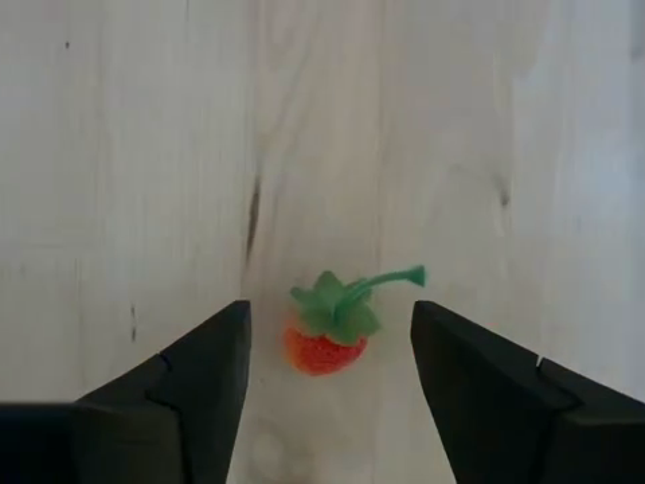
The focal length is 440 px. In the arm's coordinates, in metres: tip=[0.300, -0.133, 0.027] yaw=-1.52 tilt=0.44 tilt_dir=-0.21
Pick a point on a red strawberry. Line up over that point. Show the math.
Red strawberry: at (327, 334)
Spot straight below the gripper: (301, 313)
Error right in the image ≈ 0.009 m
Error up in the image ≈ -0.006 m
Image right, in the arm's axes = (cos(yaw), sin(yaw)) = (cos(-1.52), sin(-1.52)) = (0.051, -0.999)
Image up, in the arm's axes = (-sin(yaw), cos(yaw)) = (0.999, 0.051)
Move = error right * image right + error up * image up = 0.009 * (0.051, -0.999) + (-0.006) * (0.999, 0.051) = (-0.006, -0.009) m
New position = tip + move = (0.300, -0.133) + (-0.006, -0.009) = (0.294, -0.142) m
Length of the move = sqrt((-0.006)^2 + (-0.009)^2) = 0.011 m
Already lined up (within 0.02 m)? 0.011 < 0.02, so yes
